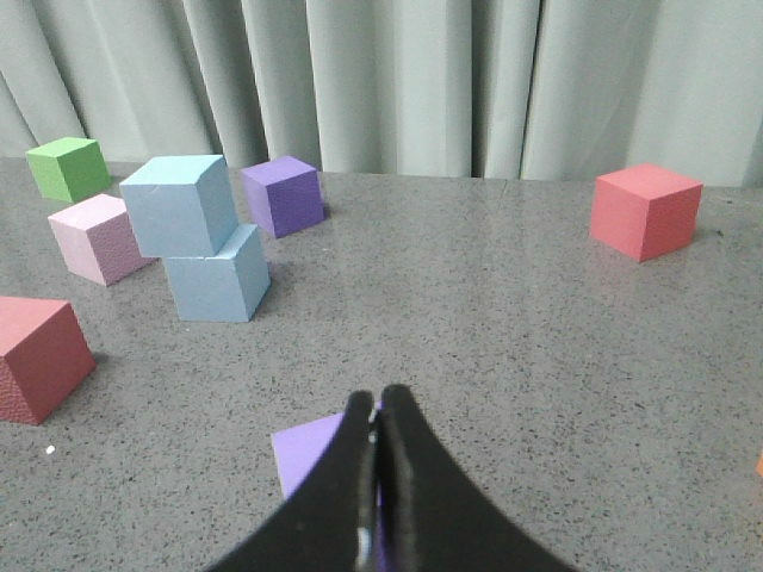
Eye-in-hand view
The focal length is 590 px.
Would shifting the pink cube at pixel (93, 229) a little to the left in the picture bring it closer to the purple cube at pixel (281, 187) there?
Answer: no
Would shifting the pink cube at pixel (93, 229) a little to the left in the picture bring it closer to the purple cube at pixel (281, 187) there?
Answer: no
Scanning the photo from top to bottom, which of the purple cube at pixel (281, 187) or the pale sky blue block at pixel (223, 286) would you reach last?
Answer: the pale sky blue block
